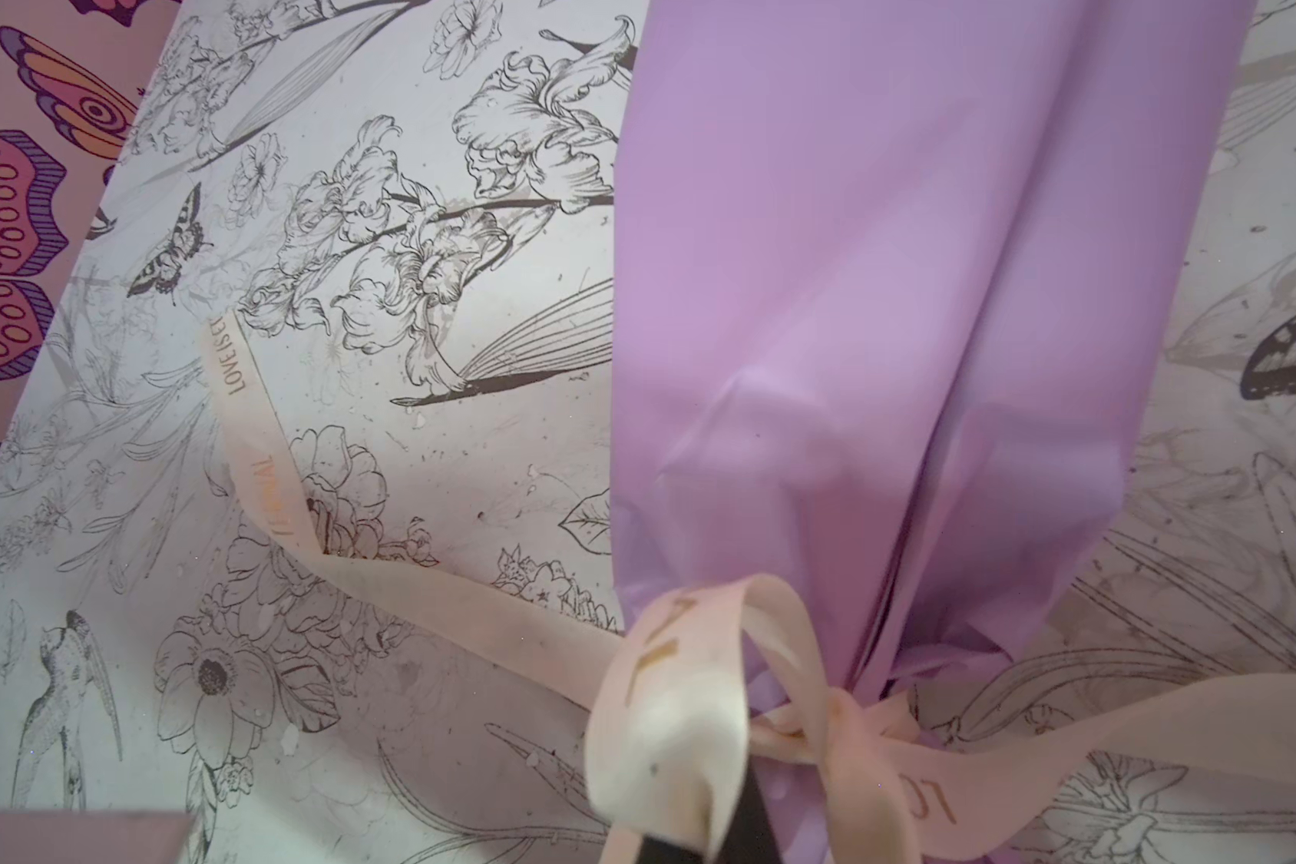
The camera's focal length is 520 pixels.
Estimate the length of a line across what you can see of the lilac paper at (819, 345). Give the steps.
True size ≈ 11.8 cm
Endpoints: (615, 342), (1156, 351)
Size in pixels = sqrt((1156 - 615)^2 + (351 - 342)^2) = 541 px
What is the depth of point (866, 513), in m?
0.111
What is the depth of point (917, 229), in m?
0.099
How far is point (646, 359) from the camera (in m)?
0.123
